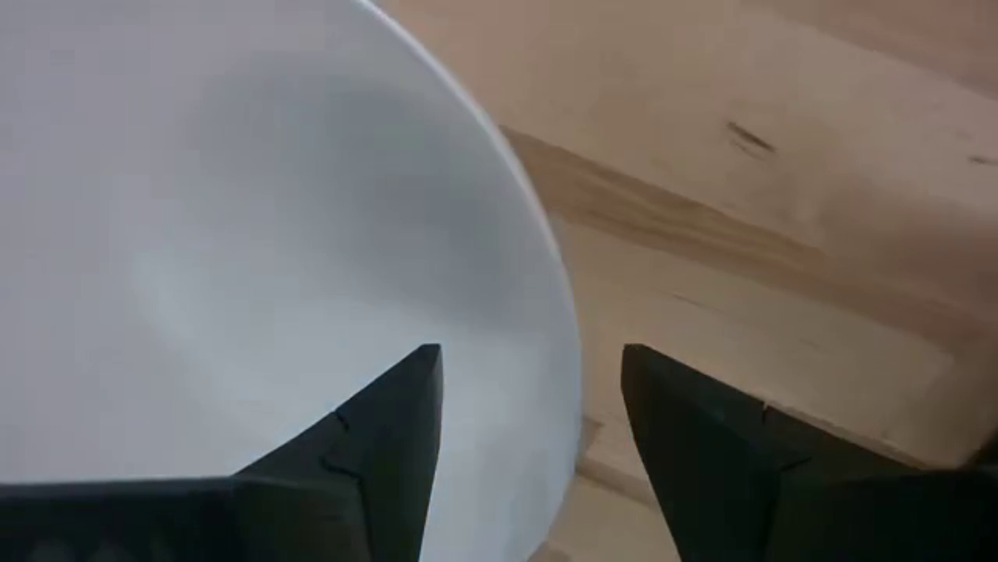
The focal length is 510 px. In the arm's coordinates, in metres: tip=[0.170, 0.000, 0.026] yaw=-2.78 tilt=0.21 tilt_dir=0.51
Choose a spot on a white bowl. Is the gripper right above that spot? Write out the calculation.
White bowl: pixel (272, 217)
Where the gripper would land: (563, 290)
Gap right in the picture: about -0.089 m
Gap up in the picture: about 0.017 m
Picture right, in the arm's axes = (cos(yaw), sin(yaw)) = (cos(-2.78), sin(-2.78)) = (-0.935, -0.354)
Picture up, in the arm's axes = (-sin(yaw), cos(yaw)) = (0.354, -0.935)
Move = gap right * picture right + gap up * picture up = -0.089 * (-0.935, -0.354) + 0.017 * (0.354, -0.935) = (0.089, 0.016) m
Goal = tip + move = (0.170, 0.000) + (0.089, 0.016) = (0.259, 0.016) m
Distance to move = sqrt(0.089^2 + 0.016^2) = 0.090 m
Lined up (within 0.02 m)? 0.090 >= 0.02, so no
